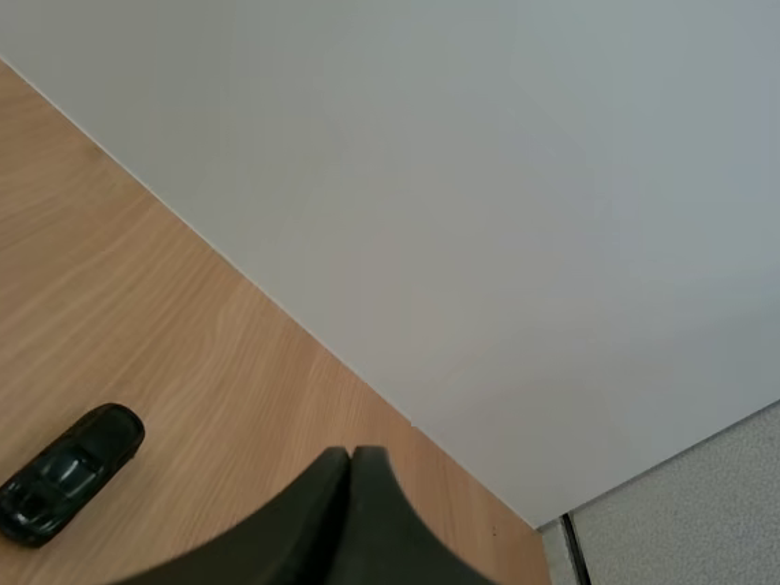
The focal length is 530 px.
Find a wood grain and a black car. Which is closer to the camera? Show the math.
Wood grain: at (105, 302), depth ≈ 29.6 cm
Black car: at (38, 500), depth ≈ 19.7 cm
Depths: 19.7 < 29.6
Answer: black car
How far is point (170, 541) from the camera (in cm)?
24.5
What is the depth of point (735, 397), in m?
0.474
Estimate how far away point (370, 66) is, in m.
0.340
